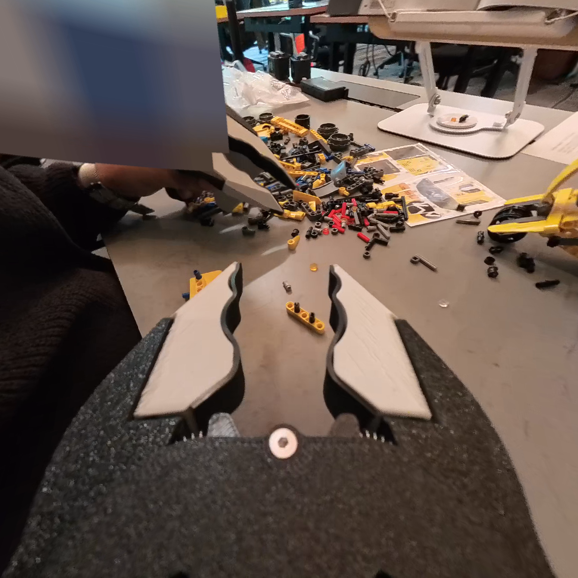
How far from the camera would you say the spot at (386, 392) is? ~2.6 inches
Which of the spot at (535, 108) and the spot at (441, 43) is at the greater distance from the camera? The spot at (441, 43)
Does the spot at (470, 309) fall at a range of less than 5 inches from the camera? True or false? False
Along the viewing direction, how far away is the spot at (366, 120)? ~19.0 inches
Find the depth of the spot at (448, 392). ~2.6 inches
